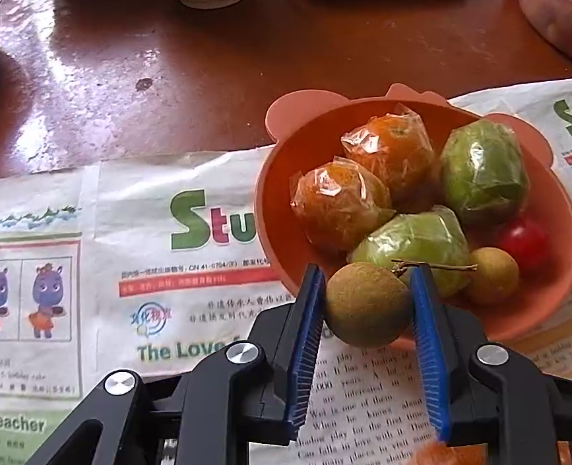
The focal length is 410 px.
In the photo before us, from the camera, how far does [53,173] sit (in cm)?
20.2

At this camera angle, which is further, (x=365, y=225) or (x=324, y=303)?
(x=365, y=225)

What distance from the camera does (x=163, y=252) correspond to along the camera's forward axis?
0.603 ft

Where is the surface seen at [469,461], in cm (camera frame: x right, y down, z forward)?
(5.6, 7.9, 11.1)

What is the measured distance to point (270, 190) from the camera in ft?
0.576

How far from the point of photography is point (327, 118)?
0.197m

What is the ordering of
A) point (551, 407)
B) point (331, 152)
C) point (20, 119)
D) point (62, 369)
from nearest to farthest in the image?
point (551, 407), point (62, 369), point (331, 152), point (20, 119)

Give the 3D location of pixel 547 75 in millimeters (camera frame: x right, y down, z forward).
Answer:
(216, -129, 270)

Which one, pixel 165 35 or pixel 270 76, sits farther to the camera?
pixel 165 35

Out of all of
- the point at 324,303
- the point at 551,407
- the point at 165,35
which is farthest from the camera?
the point at 165,35

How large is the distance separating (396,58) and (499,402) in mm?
261

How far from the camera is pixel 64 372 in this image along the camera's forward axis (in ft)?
0.512

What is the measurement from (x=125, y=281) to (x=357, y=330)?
115 millimetres

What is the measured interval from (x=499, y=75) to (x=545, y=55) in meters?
0.082

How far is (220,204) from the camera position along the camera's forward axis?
7.71 inches

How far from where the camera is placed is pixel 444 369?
0.250 feet

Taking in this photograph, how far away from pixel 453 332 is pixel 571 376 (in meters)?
0.124

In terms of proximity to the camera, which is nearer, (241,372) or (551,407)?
(551,407)

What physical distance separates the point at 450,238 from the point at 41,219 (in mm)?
199

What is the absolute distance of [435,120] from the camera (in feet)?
0.677

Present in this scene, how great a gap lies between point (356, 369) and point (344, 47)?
8.68 inches

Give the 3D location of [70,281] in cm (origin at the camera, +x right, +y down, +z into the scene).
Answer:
(-10.5, 2.6, 17.6)

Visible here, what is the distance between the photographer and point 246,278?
18.0 centimetres
